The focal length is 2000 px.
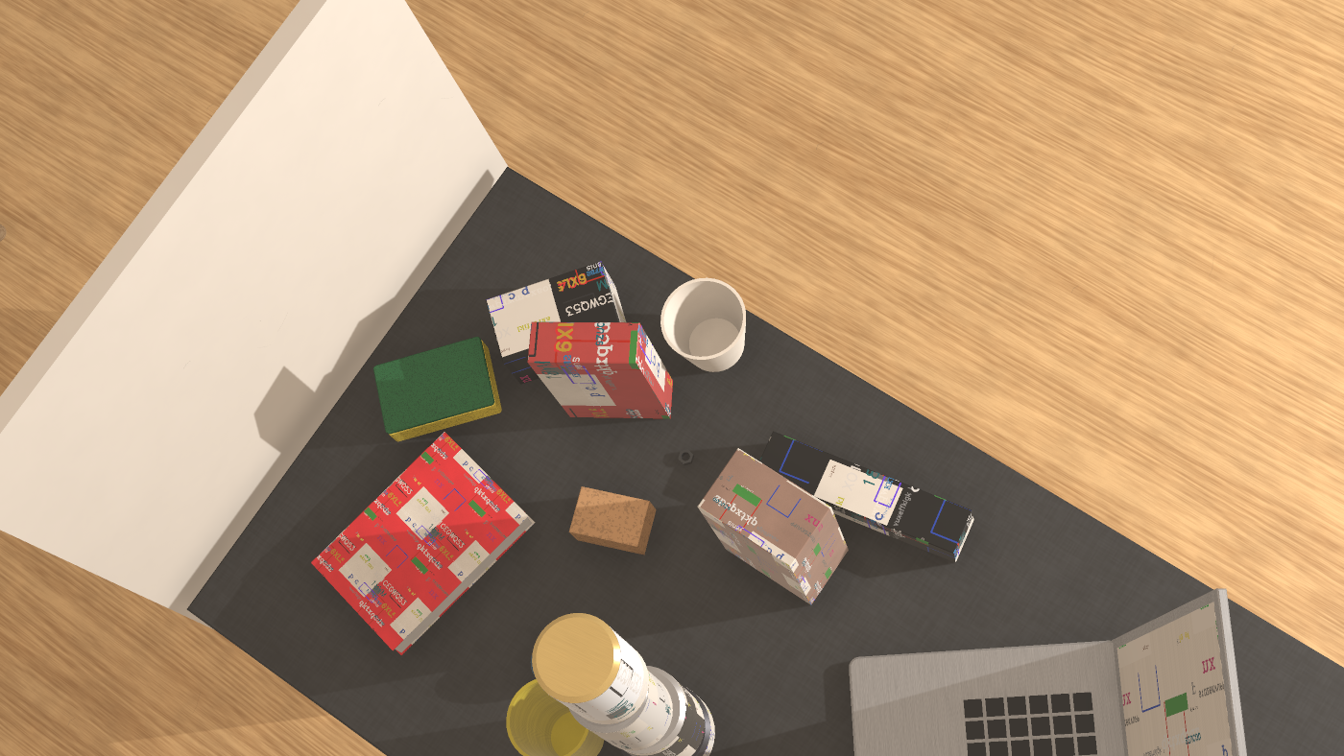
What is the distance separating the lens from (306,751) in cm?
258.6

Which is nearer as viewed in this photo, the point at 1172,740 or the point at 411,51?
the point at 1172,740

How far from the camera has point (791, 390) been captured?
1.894 meters

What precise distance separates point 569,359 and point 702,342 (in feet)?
0.670

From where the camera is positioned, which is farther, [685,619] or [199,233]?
[685,619]

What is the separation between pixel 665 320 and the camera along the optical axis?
1861mm

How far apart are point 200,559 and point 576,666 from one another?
24.96 inches

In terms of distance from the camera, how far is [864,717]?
1779 mm

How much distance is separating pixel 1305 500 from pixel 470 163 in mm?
1147

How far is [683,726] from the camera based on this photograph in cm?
167.8

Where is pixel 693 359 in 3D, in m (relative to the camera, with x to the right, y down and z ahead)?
(0.020, -0.017, 1.841)

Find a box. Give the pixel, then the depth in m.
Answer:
(601, 369), 1.767 m

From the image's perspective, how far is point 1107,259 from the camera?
260.1 cm

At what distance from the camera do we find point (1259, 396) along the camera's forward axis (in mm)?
2513

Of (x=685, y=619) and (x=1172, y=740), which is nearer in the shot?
(x=1172, y=740)

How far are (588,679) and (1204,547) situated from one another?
1.250m

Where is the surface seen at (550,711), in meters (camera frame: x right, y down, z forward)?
(-0.110, 0.301, 1.808)

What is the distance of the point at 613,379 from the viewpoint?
179.3 cm
